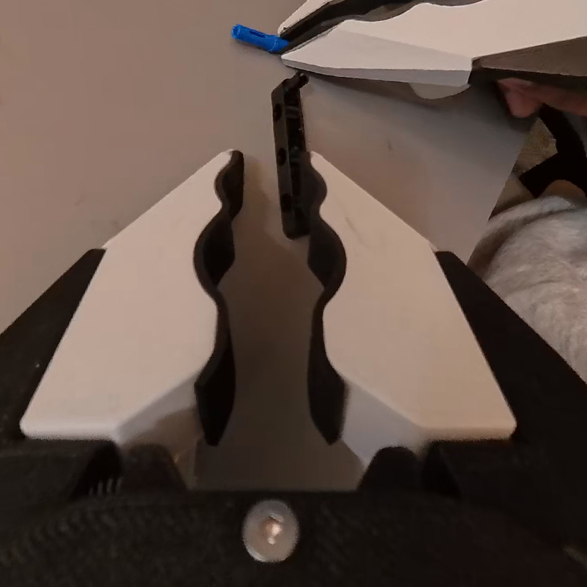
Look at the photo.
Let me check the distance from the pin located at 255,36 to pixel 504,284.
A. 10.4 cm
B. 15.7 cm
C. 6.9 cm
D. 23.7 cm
B.
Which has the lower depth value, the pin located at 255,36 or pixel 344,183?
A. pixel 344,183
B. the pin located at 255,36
A.
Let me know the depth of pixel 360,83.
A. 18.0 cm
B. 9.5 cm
A.
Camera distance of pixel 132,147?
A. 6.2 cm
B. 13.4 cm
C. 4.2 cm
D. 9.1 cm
B.
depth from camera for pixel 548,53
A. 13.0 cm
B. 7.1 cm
A.
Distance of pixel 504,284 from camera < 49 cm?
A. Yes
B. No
A.
